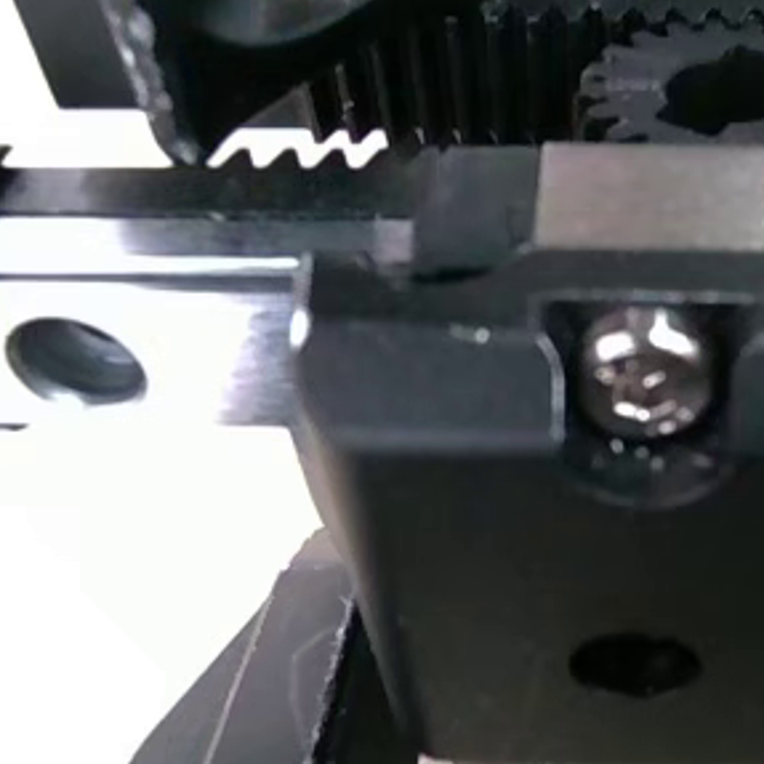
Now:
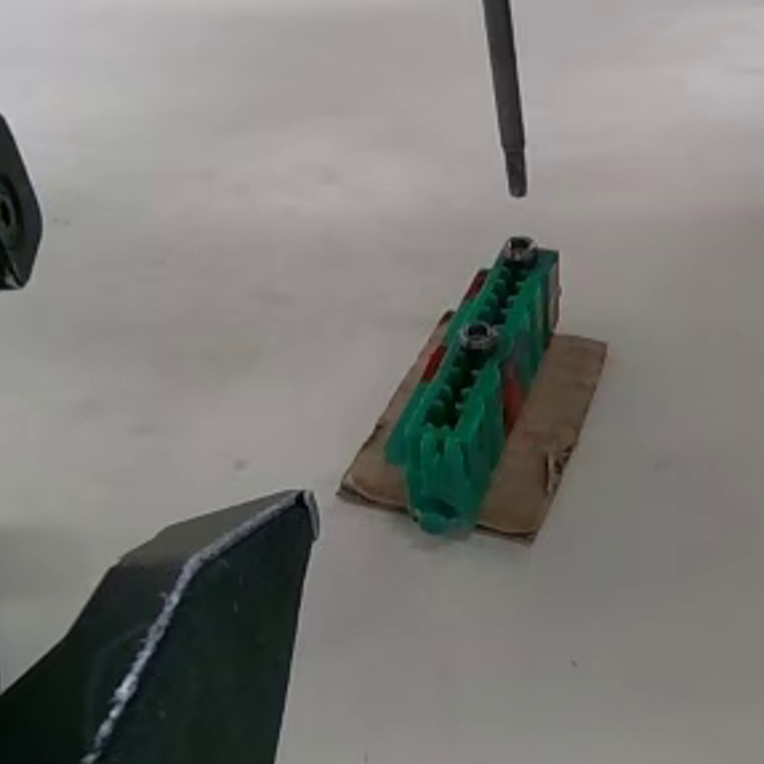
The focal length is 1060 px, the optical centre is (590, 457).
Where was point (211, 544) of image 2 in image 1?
on the gripper
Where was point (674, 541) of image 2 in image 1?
out of view
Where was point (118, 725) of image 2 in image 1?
on the gripper
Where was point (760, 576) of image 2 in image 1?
out of view
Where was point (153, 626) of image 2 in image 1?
on the gripper
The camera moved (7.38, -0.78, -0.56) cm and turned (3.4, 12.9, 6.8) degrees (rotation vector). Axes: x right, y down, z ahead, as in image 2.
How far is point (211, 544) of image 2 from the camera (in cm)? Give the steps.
Match in image 1: it moves with the camera, so can't triangulate
Depth ~ 8.0 cm
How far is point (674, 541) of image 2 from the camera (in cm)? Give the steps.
Match in image 1: out of view, so can't triangulate
Depth ~ 13.5 cm
